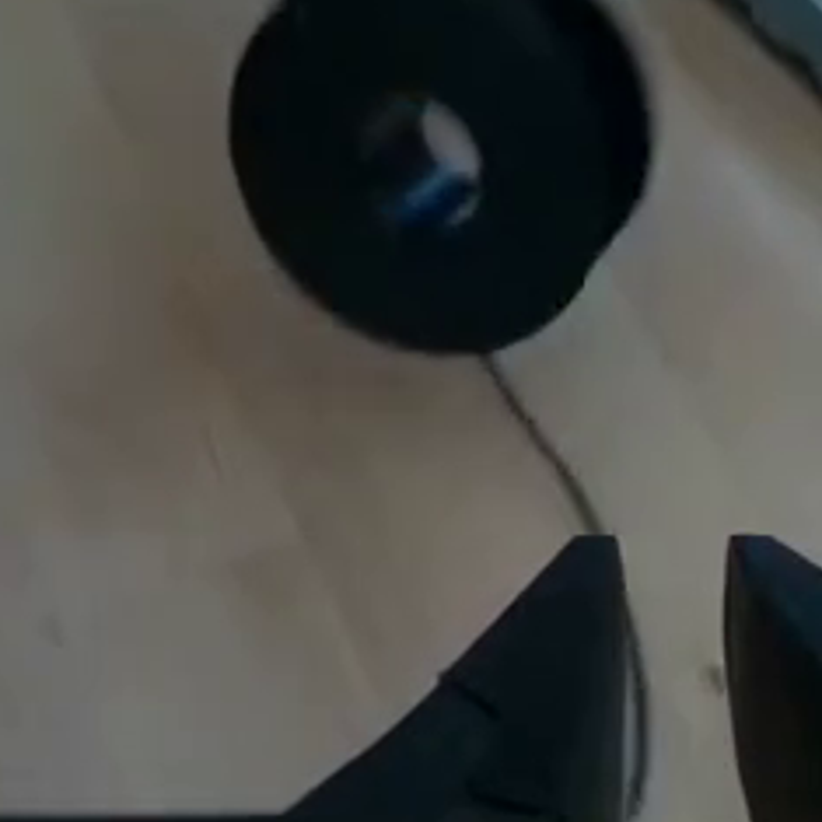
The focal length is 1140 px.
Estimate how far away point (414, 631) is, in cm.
20.9
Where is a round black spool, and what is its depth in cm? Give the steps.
Position in the image: (435, 96)
Endpoints: (254, 216), (642, 86)
Size in the image = √((642 − 254)² + (216 − 86)²) = 409 px
Actual size ≈ 7.2 cm
Depth = focal length × actual size / size in the image = 1140 × 7.2 / 409 = 20.1 cm
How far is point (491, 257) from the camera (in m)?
0.197
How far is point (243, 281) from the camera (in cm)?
24.2
